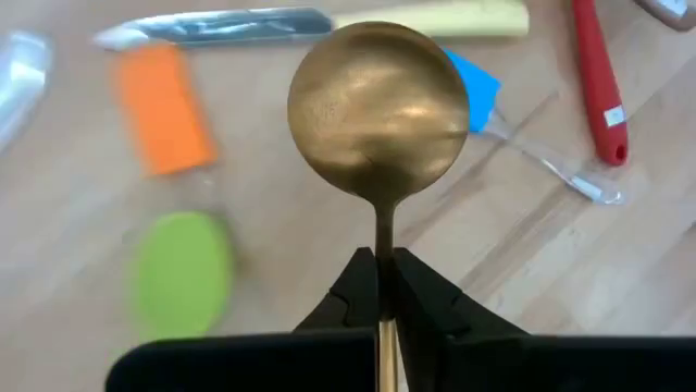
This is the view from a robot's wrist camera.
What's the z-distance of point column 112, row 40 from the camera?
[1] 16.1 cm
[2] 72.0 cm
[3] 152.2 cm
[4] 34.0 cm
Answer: 1
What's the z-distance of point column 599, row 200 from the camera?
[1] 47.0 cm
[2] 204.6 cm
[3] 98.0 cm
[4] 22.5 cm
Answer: 4
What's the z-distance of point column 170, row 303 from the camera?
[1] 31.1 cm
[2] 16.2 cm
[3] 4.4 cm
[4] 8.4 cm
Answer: 2
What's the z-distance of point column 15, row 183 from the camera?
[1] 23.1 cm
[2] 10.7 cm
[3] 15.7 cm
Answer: 3
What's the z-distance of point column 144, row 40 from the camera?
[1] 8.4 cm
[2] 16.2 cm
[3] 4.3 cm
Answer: 2
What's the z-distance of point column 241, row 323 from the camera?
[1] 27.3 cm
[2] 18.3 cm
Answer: 2
